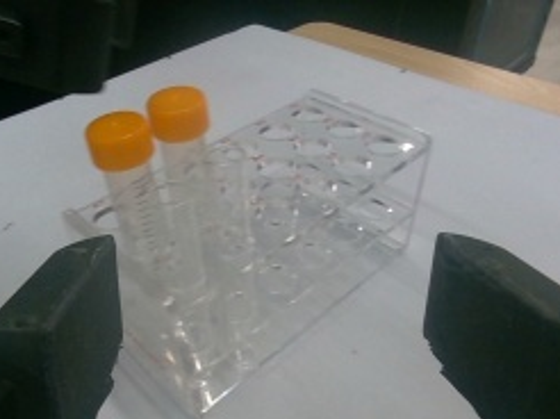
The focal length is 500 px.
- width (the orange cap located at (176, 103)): 2.0 cm
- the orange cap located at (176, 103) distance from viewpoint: 16.4 cm
